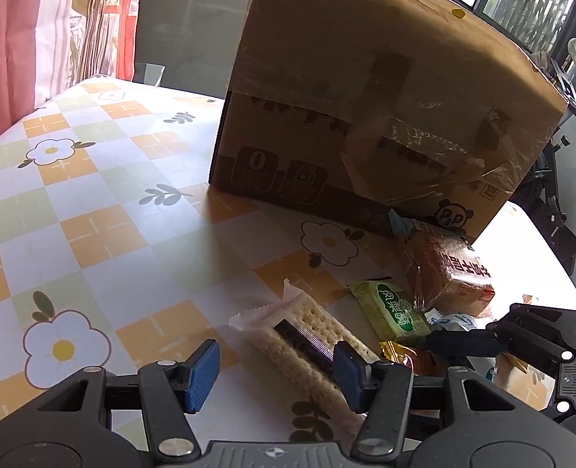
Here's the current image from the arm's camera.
Now find how far the large taped cardboard box @ (373, 111) is from the counter @ (111, 242).
Close to 224 mm.
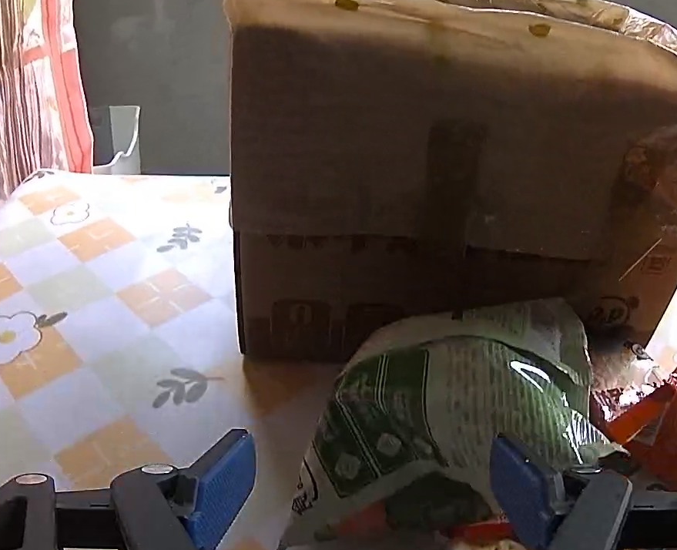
Now find how far point (70, 71) is from point (118, 293).
Close to 492 mm.
